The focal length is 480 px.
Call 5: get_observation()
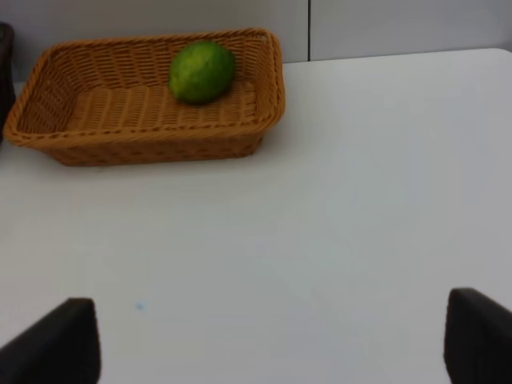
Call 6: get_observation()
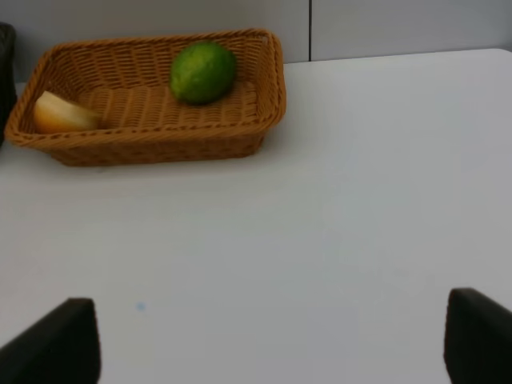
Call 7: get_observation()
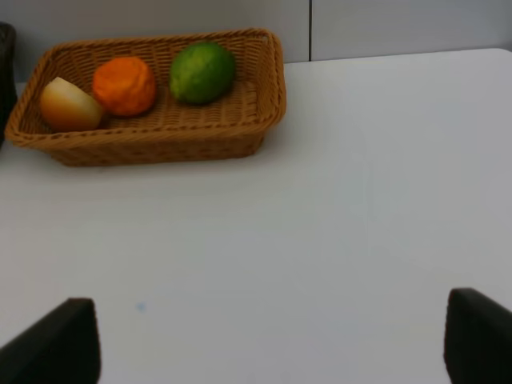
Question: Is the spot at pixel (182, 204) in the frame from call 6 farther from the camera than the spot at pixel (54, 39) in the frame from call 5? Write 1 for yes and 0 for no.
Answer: 0

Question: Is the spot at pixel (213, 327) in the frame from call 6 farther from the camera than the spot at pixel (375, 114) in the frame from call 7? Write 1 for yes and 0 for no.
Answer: 0

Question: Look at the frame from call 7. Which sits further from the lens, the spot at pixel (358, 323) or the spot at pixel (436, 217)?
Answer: spot at pixel (436, 217)

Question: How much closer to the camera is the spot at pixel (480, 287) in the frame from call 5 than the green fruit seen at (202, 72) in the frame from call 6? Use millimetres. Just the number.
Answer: 149

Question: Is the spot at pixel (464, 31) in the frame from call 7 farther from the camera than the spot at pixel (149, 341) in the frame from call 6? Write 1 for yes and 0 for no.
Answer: 1

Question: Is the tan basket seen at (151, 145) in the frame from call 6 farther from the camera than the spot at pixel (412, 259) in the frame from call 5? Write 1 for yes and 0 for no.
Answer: 1

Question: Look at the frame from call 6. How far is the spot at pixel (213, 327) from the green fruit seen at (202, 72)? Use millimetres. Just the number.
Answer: 312

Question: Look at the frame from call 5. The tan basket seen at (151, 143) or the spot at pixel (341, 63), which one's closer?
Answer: tan basket seen at (151, 143)

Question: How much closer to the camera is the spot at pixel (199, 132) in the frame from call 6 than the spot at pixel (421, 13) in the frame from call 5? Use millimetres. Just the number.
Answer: 162

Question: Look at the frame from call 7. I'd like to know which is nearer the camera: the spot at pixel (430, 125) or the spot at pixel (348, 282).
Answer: spot at pixel (348, 282)

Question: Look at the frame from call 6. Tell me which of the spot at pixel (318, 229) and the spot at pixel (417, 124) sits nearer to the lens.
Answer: spot at pixel (318, 229)

